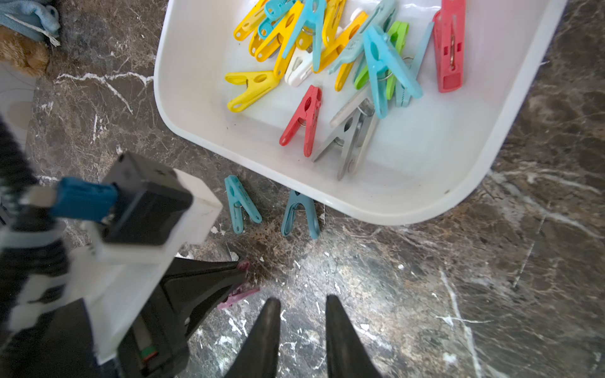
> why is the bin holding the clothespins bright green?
the bin isn't green, it's white.
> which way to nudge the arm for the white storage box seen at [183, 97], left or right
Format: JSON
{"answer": "left"}
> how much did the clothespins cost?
i can't tell what they cost from a photo.
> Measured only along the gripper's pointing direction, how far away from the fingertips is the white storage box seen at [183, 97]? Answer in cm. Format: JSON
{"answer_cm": 14.6}
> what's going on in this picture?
a wrist or gripper camera looks down at a dark marbled surface with a white bin of colorful clothespins, a couple of teal ones lying outside it, and some robot gripper parts in view.
